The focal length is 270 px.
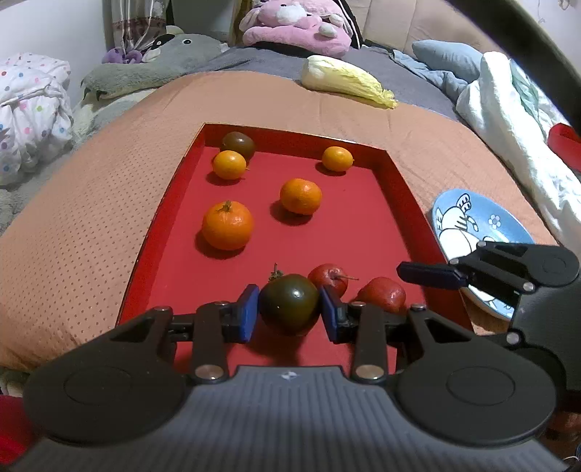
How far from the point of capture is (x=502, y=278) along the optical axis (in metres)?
0.127

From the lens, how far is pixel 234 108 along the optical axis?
0.405 meters

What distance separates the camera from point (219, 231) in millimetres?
198

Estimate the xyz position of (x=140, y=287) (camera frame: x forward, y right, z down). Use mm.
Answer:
(158, -100, 39)

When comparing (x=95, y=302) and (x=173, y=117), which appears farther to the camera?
(x=173, y=117)

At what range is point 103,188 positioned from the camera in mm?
243

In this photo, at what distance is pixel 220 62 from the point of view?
1.973ft

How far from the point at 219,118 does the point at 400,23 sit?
70.18 inches

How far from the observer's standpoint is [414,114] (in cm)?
53.9

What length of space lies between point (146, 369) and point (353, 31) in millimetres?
1527

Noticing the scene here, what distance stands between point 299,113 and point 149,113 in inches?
9.78

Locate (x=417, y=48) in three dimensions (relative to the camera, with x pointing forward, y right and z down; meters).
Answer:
(1.135, 0.696, -0.992)

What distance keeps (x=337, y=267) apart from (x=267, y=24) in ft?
3.096

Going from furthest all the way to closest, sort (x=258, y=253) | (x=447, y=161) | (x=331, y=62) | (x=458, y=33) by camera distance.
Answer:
(x=458, y=33) > (x=331, y=62) > (x=447, y=161) > (x=258, y=253)

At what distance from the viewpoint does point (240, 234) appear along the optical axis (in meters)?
0.204

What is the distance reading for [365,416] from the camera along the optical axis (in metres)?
0.044

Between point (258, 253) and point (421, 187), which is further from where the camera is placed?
point (421, 187)

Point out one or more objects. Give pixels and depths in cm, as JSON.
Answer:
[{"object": "napa cabbage", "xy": [348, 82], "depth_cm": 51.1}, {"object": "largest", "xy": [227, 225], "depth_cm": 19.9}, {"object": "red tray", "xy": [399, 189], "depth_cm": 29.6}, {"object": "dark green tomato", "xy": [289, 303], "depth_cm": 14.0}]
